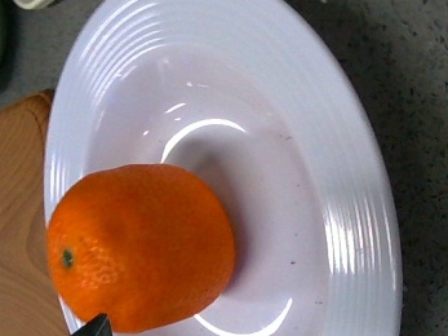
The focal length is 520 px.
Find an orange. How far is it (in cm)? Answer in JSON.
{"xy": [140, 237], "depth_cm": 18.8}
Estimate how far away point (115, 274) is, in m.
0.185
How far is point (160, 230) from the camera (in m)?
0.193
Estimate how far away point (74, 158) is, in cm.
27.3
